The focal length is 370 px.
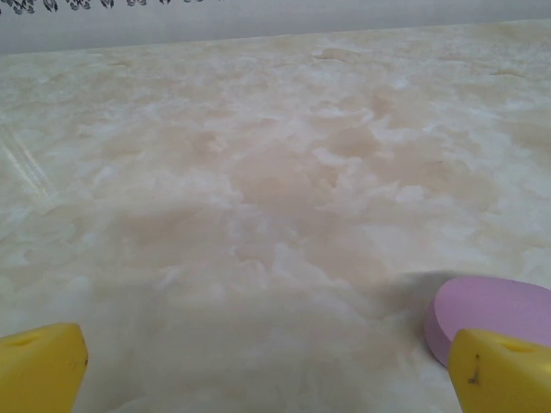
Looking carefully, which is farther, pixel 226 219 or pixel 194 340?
pixel 226 219

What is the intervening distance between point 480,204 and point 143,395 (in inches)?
8.33

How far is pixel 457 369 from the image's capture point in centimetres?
9.0

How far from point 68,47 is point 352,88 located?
12.81 inches

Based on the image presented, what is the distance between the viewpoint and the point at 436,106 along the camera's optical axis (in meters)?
0.298

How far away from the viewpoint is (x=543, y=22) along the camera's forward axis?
406 mm

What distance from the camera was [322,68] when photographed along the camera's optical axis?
1.144ft

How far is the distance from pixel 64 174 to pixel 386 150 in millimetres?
229

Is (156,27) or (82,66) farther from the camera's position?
(156,27)

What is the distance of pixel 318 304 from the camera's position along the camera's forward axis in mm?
180

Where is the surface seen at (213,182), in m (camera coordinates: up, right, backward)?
(0.016, -0.041, -0.242)

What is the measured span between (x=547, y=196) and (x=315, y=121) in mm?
161

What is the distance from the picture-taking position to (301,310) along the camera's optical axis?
0.178 m

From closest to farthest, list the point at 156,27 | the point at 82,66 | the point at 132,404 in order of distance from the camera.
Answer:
the point at 132,404 → the point at 82,66 → the point at 156,27

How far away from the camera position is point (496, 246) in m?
0.202

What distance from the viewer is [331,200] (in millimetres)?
229

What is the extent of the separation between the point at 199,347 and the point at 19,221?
0.491ft

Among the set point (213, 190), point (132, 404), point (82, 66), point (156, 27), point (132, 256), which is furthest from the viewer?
point (156, 27)

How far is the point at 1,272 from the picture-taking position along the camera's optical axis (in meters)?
0.197

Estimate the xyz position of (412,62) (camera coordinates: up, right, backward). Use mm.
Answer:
(137, 131, -352)

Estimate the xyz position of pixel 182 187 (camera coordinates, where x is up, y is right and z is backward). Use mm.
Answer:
(13, -61, -240)

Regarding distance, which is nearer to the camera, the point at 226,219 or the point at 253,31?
the point at 226,219

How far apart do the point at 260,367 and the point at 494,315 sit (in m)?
0.099
